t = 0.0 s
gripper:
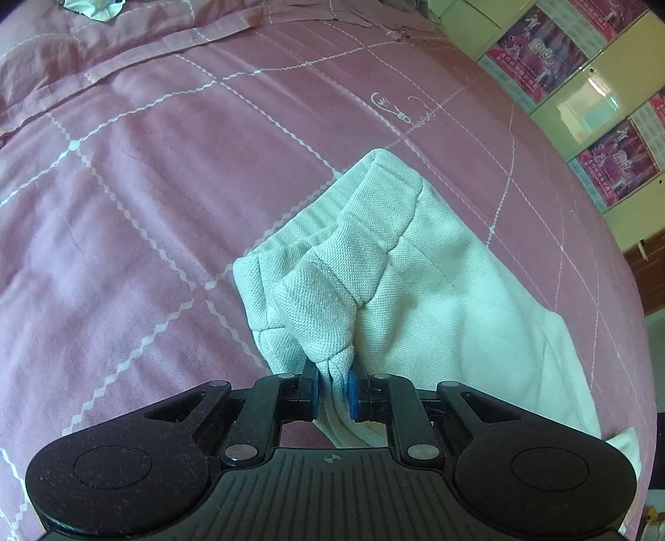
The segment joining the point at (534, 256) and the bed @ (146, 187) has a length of 17 inches.
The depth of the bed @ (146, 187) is 6 inches.
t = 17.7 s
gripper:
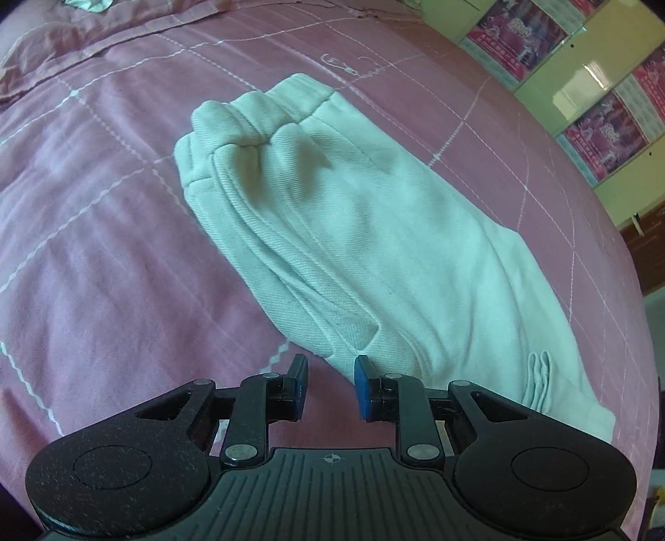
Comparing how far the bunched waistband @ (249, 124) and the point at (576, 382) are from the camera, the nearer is the bunched waistband @ (249, 124).
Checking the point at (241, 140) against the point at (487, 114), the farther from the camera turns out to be the point at (487, 114).
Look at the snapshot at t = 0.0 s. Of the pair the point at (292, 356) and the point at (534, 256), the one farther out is the point at (534, 256).
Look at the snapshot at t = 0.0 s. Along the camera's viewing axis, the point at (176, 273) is 6 inches out.
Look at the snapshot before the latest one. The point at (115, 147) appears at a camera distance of 6 inches.
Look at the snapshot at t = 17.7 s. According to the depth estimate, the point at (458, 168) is 14 inches from the camera.
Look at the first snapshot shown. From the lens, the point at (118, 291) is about 5 inches away.
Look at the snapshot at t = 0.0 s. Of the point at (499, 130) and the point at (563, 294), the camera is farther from the point at (499, 130).
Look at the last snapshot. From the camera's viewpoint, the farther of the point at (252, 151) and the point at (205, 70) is the point at (205, 70).
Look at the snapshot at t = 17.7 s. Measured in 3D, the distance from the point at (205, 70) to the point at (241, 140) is 7 inches.
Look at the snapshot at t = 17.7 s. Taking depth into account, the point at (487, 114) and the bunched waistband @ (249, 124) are 22 inches apart.
